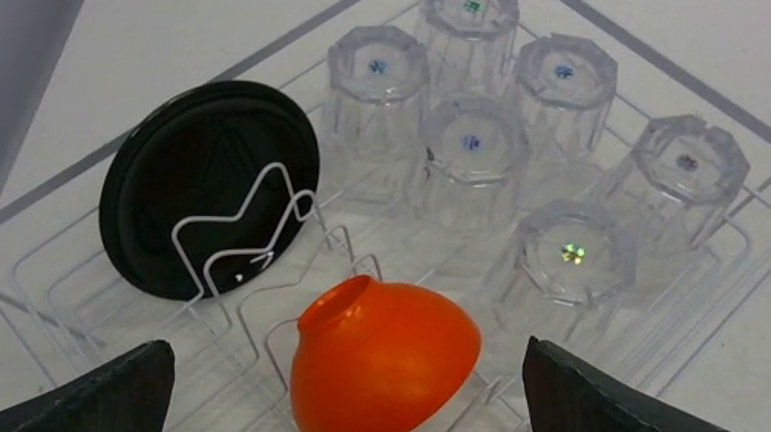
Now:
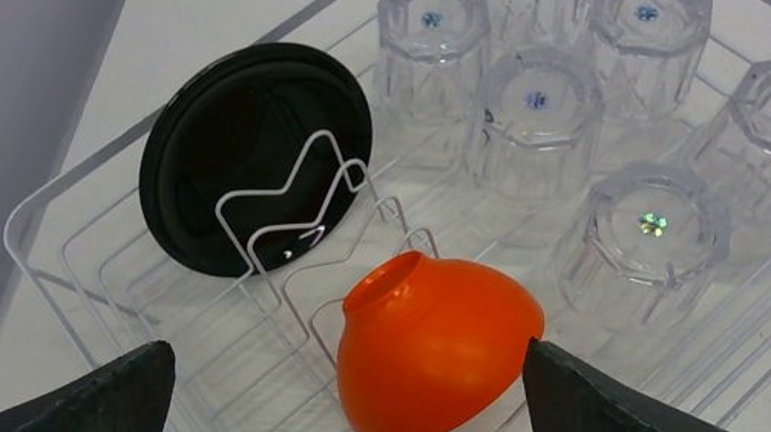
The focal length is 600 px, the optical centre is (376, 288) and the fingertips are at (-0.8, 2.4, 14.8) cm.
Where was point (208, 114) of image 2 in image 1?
[169, 144]
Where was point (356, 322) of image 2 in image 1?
[310, 340]
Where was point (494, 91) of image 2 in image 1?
[434, 133]
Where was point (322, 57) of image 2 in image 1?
[276, 95]
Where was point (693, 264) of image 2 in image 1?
[607, 288]
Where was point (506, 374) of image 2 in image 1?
[448, 387]
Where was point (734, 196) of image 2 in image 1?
[639, 232]
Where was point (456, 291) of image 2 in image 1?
[403, 311]
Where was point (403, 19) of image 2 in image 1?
[351, 64]
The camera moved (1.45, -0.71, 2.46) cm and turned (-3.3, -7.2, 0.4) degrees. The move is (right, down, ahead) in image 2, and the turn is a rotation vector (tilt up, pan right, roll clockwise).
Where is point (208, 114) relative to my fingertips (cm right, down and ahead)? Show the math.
Match in image 1: (169, 144)
Lens distortion: small
Without the rotation = (169, 144) rotated by (3.3, 7.2, -0.4) degrees = (247, 114)
Shift in x = 247 - 208 = 39 px
Pixels from centre = 247 - 376 = -129 px
Depth = (focal length · move right - pixels from centre · move ahead) / shift = (600 · 1.45 - (-129) · 2.46) / 39 = (870 - (-317.34)) / 39 = 1187.34 / 39 = 30.4 cm
Right of the camera = (x - centre x) · depth / focal length = (208 - 376) · 30.4 / 600 = -8.5 cm
Down from the camera = (y - centre y) · depth / focal length = (114 - 288) · 30.4 / 600 = -8.8 cm
Offset = (right, down, depth) - fingertips = (-8.5, -8.8, 30.4) - (-0.8, 2.4, 14.8) = (-7.7, -11.2, 15.6) cm
If I closed now, would that point be between the fingertips? no
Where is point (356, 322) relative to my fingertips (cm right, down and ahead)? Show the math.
Match in image 1: (310, 340)
Lens distortion: small
Without the rotation = (310, 340) rotated by (3.3, 7.2, -0.4) degrees = (386, 305)
Shift in x = 386 - 356 = 30 px
Pixels from centre = 386 - 376 = 10 px
Depth = (focal length · move right - pixels from centre · move ahead) / shift = (600 · 1.45 - 10 · 2.46) / 30 = (870 - 24.6) / 30 = 845.4 / 30 = 28.2 cm
Right of the camera = (x - centre x) · depth / focal length = (356 - 376) · 28.2 / 600 = -0.9 cm
Down from the camera = (y - centre y) · depth / focal length = (322 - 288) · 28.2 / 600 = 1.6 cm
Offset = (right, down, depth) - fingertips = (-0.9, 1.6, 28.2) - (-0.8, 2.4, 14.8) = (-0.1, -0.8, 13.4) cm
If I closed now, would that point be between the fingertips? no
